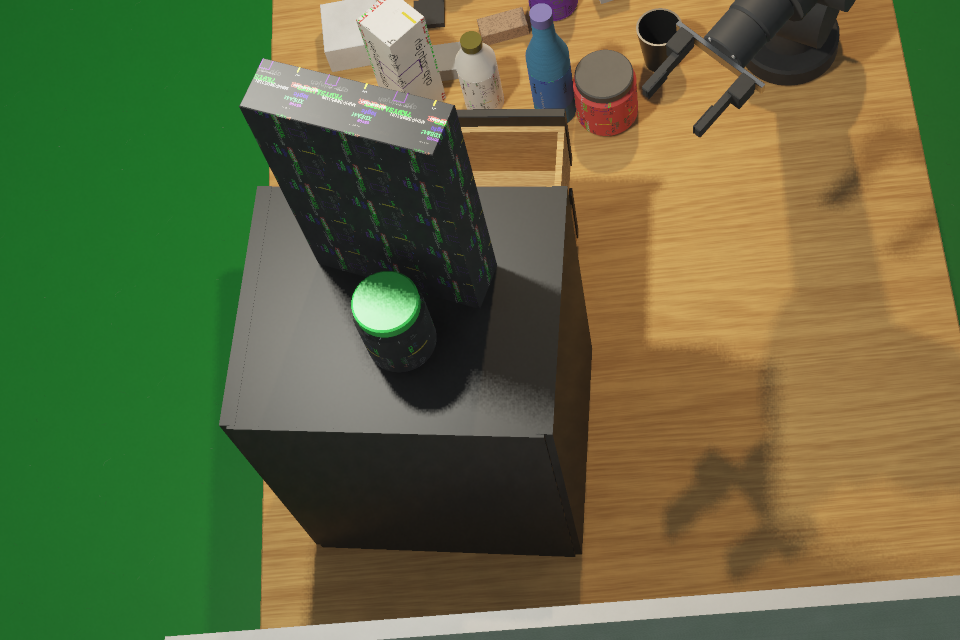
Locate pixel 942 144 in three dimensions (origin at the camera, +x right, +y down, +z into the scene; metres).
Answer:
(0.858, -0.326, 2.711)

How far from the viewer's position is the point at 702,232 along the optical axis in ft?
6.581

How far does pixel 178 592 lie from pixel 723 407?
1.118 m

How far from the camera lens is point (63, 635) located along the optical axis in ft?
8.311

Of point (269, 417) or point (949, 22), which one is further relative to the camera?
point (949, 22)

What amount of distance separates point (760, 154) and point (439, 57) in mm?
491

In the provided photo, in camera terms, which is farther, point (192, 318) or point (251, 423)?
point (192, 318)

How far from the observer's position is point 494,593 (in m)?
1.831

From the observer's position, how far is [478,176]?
1906mm

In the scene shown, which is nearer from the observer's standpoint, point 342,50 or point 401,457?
point 401,457

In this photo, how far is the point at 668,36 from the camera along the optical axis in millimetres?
2113

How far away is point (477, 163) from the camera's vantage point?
6.208 feet

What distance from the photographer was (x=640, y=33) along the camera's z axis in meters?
2.083

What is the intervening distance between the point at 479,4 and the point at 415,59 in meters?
0.240

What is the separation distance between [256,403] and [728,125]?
2.918ft

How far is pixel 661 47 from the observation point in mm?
2052

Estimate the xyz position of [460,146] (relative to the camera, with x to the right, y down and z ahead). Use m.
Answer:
(-0.017, -0.155, 1.308)
